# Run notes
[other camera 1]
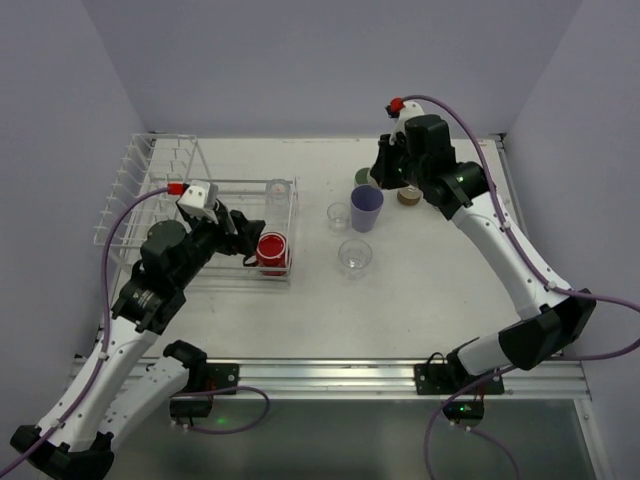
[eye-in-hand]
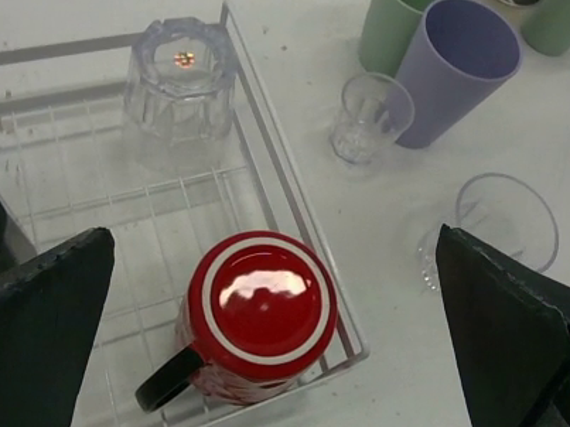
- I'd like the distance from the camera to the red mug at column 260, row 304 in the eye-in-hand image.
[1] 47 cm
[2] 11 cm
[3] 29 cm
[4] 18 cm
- [3] 29 cm
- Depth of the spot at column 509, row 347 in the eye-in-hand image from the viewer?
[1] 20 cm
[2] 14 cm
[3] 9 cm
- [3] 9 cm
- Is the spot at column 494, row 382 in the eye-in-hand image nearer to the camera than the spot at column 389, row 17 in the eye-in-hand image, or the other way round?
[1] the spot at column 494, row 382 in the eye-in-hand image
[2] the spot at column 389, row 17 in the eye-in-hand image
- [1] the spot at column 494, row 382 in the eye-in-hand image
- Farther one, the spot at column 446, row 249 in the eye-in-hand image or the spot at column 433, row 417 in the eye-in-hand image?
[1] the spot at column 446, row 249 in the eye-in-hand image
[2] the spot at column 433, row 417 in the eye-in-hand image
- [2] the spot at column 433, row 417 in the eye-in-hand image
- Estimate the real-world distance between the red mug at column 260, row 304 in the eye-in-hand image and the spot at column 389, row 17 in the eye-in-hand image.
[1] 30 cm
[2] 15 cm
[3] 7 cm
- [1] 30 cm
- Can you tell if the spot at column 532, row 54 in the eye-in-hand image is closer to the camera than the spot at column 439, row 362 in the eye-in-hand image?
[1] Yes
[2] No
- [2] No
